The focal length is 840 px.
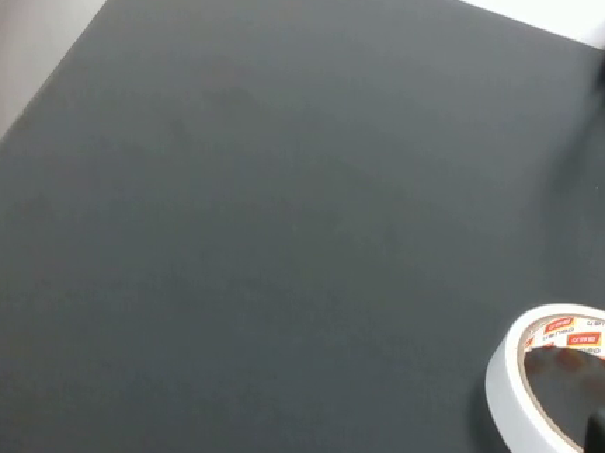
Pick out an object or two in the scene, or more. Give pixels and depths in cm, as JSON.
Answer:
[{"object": "tape roll", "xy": [577, 384], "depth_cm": 34.6}]

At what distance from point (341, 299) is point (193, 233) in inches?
2.68

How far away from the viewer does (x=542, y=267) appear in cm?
40.6

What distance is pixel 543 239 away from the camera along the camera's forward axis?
16.77 inches

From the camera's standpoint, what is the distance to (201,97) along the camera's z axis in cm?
44.0

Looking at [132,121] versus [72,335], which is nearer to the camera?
[72,335]

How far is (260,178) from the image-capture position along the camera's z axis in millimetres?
398

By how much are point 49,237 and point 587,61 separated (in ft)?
1.442

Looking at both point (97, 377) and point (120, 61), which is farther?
point (120, 61)

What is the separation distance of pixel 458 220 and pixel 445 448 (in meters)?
0.144

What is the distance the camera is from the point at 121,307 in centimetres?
31.3

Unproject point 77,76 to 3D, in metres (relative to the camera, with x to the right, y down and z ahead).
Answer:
(-0.110, -0.074, 0.425)

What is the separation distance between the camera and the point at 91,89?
419 millimetres

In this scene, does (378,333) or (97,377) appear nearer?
(97,377)

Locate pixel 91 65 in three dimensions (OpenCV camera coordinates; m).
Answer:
(-0.106, -0.081, 0.436)

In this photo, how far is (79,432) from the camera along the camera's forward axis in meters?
0.267

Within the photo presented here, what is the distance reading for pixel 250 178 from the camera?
0.396 m

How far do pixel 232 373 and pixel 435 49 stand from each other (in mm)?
331
